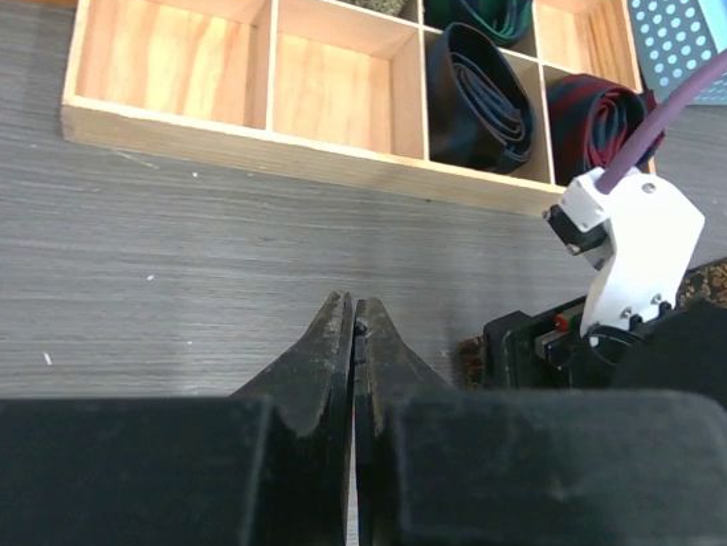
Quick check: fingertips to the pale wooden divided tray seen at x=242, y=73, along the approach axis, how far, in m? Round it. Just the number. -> 0.26
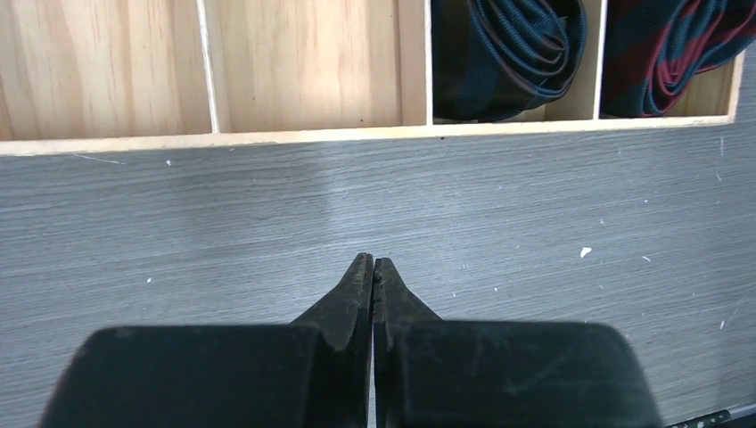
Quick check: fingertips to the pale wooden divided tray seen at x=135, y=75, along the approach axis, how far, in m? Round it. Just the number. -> 0.11
